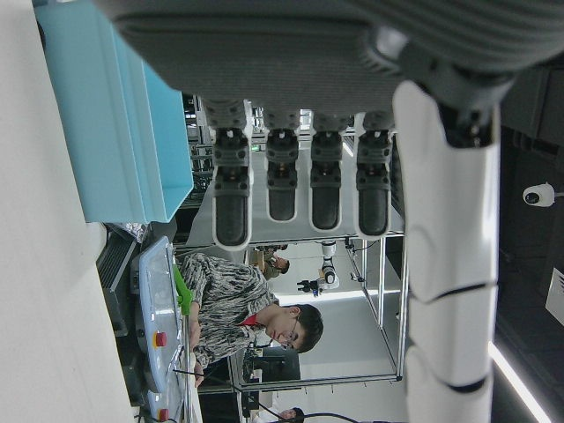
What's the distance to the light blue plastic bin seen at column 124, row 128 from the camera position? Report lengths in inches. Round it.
22
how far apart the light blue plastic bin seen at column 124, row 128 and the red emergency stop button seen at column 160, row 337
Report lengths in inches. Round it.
18
